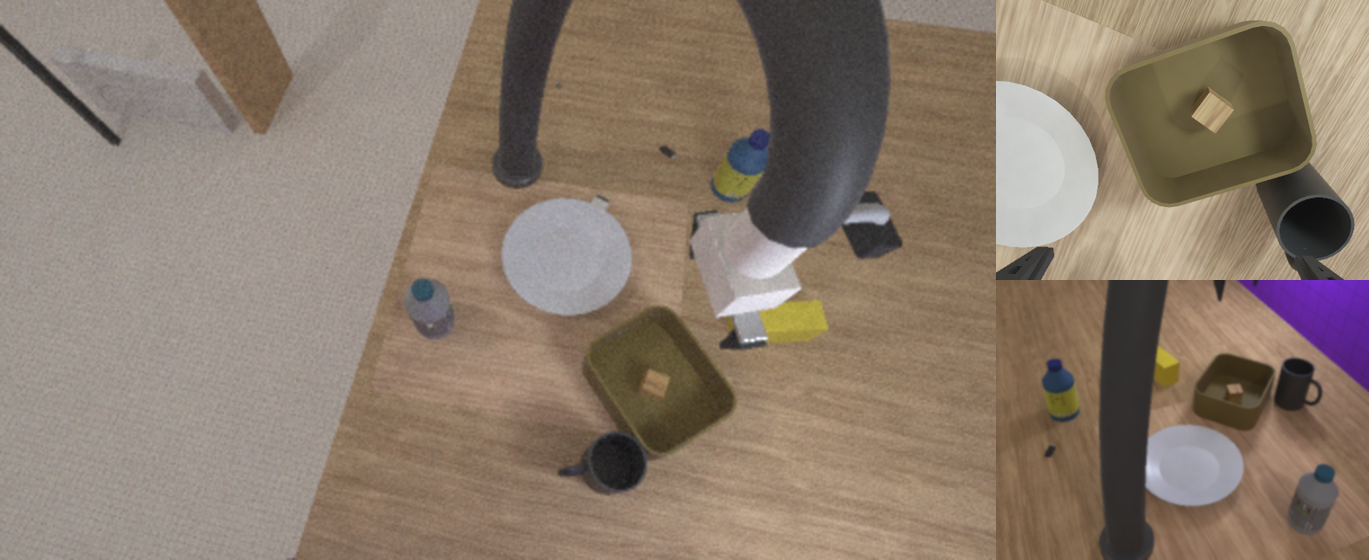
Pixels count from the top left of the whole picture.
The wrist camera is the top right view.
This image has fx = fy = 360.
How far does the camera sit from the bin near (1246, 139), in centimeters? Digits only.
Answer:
42
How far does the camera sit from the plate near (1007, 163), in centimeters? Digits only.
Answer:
43
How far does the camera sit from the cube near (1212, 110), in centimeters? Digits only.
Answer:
37
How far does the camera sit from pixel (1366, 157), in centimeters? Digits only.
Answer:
43
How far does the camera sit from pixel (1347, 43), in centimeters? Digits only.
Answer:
38
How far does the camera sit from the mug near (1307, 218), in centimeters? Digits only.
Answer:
41
